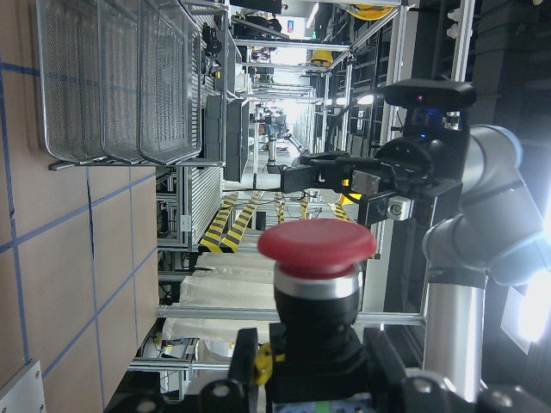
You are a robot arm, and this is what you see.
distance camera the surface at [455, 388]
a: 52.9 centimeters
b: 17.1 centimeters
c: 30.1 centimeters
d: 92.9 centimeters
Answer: a
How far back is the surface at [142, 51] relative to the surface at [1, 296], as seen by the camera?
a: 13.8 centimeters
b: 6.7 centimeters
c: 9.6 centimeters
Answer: c
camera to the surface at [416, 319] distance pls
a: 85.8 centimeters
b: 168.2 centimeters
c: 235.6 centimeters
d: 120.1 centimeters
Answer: d
